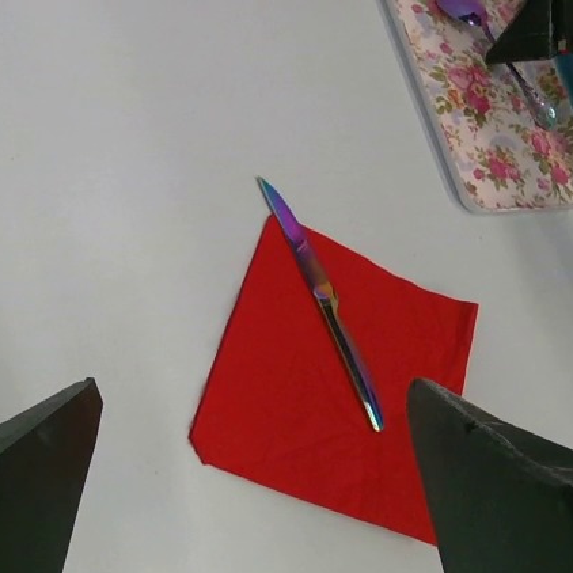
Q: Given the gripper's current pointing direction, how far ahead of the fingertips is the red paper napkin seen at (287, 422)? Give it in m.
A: ~0.104 m
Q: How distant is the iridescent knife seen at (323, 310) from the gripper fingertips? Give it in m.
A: ~0.265 m
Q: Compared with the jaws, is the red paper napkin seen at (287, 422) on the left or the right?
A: right
